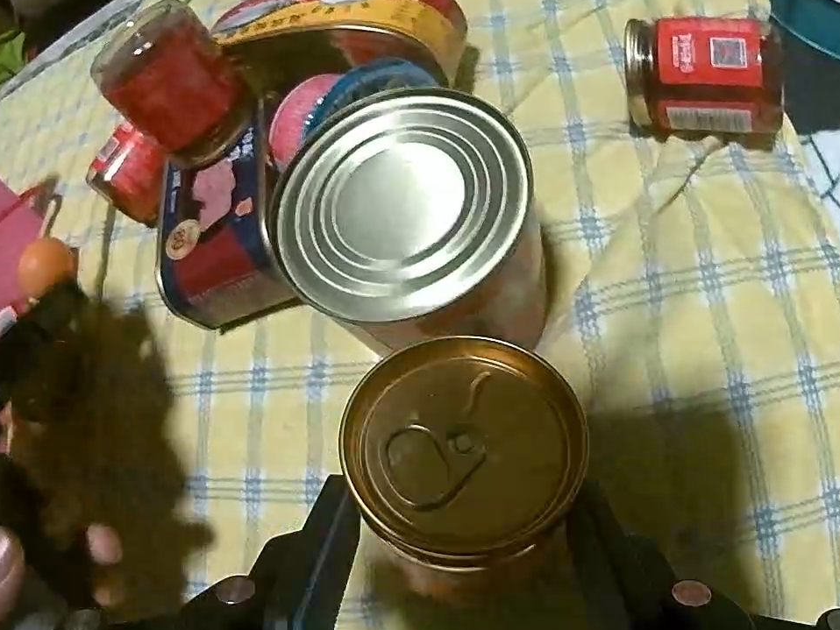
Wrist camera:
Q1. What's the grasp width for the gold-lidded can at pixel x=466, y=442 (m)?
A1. That'd be about 0.048 m.

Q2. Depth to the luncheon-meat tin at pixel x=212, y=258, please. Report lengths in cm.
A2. Roughly 18.6 cm.

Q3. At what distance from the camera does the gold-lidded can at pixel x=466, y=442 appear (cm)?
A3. Maybe 10.4 cm.

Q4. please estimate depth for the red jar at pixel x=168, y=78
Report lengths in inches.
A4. The depth is 6.2 in.

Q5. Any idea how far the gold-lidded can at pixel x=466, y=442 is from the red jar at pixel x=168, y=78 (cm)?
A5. Just about 16.8 cm.

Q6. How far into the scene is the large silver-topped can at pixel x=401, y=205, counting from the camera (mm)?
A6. Maybe 138 mm.

